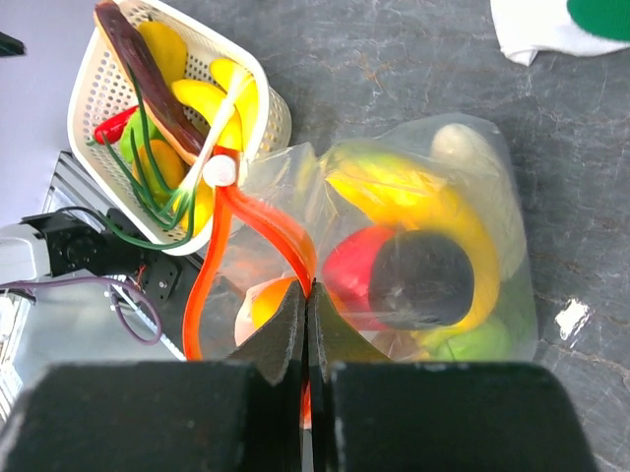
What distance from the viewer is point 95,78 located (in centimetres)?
55.6

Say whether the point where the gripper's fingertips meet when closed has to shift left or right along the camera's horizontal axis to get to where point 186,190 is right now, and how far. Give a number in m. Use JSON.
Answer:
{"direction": "left", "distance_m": 0.139}

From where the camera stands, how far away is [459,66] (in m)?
0.364

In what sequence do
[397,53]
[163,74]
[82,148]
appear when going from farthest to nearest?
1. [82,148]
2. [163,74]
3. [397,53]

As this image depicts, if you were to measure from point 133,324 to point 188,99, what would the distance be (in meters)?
0.367

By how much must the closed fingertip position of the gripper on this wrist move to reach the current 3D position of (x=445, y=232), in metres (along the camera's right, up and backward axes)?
(0.079, 0.023, -0.074)

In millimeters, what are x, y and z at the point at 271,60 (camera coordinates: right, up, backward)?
(-53, 222, -480)

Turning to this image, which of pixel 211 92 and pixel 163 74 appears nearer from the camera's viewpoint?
pixel 211 92

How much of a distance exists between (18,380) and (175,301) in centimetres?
53.0

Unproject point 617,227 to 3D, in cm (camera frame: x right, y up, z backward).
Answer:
(23.9, 0.7, -29.9)

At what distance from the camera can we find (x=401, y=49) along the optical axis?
394mm

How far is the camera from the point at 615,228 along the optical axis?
30.0 centimetres

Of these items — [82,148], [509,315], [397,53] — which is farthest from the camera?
[82,148]

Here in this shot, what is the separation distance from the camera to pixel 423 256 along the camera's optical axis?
0.217 metres

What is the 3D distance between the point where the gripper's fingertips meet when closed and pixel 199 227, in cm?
32.0

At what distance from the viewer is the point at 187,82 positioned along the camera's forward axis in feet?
1.496

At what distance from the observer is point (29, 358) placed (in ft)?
2.560

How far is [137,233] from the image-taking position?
1.926ft

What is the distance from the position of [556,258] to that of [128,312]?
0.591 metres

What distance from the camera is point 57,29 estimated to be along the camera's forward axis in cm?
63.0

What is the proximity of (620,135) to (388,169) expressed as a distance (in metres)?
0.217

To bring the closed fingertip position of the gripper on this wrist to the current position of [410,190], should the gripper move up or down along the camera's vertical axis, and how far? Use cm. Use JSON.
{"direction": "up", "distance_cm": 4.7}

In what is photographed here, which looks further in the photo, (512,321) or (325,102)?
(325,102)

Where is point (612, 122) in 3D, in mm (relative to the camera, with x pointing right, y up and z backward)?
(238, 91, -303)

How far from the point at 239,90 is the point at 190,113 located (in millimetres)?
132

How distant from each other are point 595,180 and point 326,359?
1.082 ft

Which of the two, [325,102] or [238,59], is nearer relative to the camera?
[238,59]
